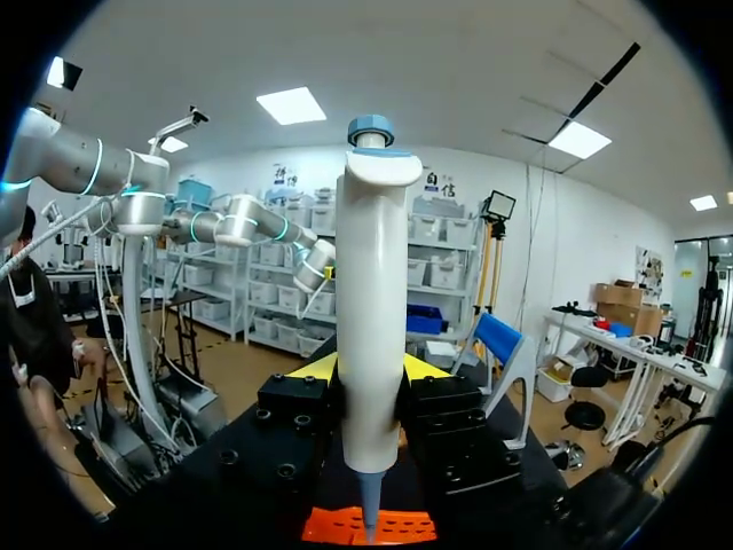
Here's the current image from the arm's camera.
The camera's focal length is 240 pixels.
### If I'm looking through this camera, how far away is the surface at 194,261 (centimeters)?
305.7 cm

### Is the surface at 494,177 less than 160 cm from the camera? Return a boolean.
false

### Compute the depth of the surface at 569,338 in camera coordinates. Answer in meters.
2.302 m

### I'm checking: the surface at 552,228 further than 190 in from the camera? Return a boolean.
false

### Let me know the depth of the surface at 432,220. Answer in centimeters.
216.4 cm

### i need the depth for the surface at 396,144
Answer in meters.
2.741 m

